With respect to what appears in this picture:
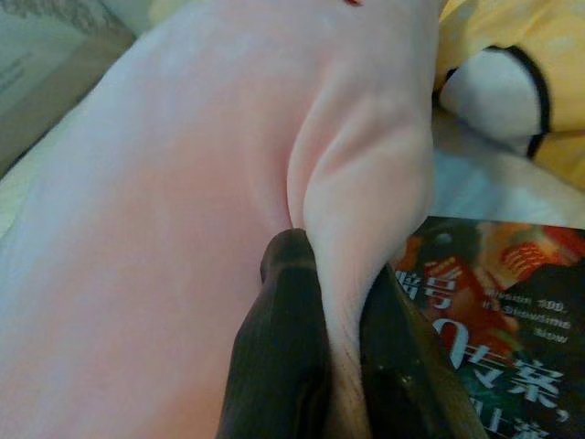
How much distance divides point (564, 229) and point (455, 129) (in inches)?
4.31

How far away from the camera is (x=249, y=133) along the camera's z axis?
11.9 centimetres

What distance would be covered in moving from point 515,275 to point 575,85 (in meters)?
0.099

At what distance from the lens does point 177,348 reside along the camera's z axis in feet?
0.293

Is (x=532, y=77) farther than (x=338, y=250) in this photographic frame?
Yes

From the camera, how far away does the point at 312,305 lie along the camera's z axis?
6.4 cm

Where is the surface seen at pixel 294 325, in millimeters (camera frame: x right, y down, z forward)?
(1, 18, 61)

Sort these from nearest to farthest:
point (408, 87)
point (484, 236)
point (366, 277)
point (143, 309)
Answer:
point (366, 277) → point (143, 309) → point (408, 87) → point (484, 236)

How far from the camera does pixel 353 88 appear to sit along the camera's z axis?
0.118m

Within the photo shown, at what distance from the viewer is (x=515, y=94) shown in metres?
0.201

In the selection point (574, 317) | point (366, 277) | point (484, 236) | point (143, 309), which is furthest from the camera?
point (484, 236)

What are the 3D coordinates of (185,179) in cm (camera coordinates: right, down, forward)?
(-3.3, -1.2, 11.7)

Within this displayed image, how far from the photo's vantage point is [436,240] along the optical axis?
205 millimetres

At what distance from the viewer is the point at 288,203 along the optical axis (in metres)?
0.108

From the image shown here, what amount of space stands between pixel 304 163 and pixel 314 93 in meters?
0.030

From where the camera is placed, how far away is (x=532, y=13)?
0.227m

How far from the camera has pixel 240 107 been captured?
4.88 inches

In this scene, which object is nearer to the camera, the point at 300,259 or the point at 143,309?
the point at 300,259

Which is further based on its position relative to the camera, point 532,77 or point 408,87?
point 532,77

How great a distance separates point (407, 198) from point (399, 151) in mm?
18

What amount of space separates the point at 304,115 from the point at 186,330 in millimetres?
73

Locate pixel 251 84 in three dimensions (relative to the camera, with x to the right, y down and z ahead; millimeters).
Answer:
(-13, -45, 126)

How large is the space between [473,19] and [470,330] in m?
0.222
